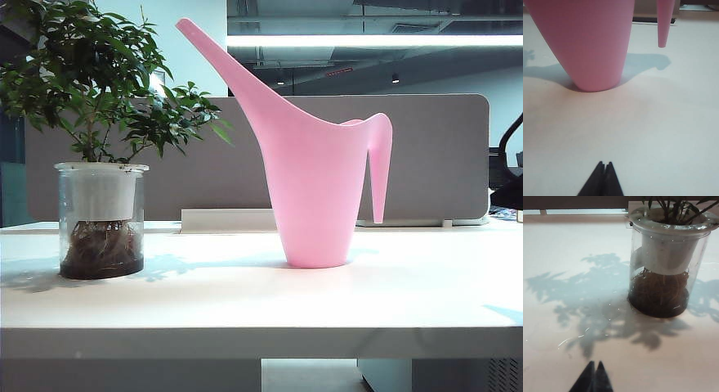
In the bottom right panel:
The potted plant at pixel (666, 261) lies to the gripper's right.
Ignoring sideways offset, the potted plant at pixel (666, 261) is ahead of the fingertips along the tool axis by 157 mm.
